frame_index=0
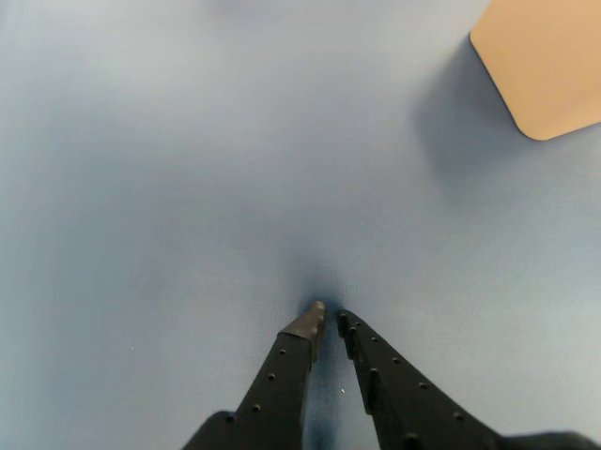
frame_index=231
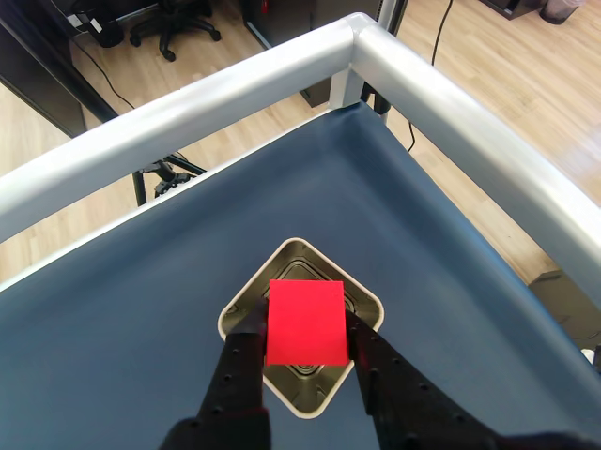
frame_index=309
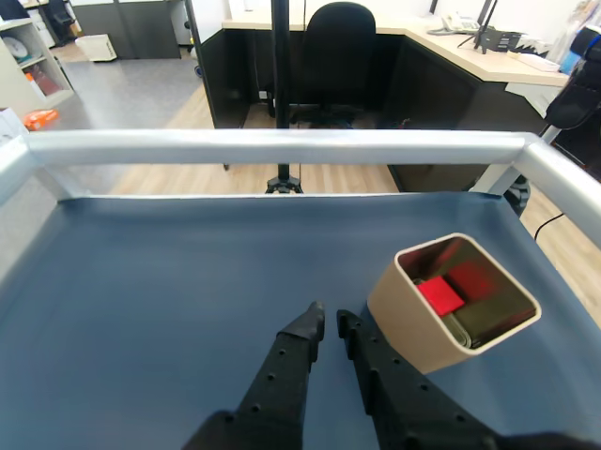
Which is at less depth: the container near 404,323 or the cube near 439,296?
the container
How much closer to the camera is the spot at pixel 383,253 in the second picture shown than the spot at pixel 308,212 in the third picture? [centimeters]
7.5 centimeters
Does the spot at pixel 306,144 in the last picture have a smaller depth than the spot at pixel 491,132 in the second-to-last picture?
no
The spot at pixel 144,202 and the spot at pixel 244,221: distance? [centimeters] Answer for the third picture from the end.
approx. 5.6 centimeters
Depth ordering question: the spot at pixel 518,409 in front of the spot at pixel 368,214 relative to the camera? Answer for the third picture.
yes
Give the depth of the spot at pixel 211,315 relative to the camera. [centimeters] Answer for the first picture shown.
approx. 12.2 centimeters
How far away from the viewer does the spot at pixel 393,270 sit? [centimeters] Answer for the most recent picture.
approx. 16.5 centimeters
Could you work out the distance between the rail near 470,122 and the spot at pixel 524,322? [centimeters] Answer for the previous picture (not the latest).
approx. 16.5 centimeters
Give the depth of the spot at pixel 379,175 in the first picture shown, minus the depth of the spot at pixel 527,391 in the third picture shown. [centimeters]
-5.7 centimeters
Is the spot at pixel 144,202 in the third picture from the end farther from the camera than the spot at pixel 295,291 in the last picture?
no
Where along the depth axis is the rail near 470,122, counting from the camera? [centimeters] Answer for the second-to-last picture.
approx. 15.2 centimeters
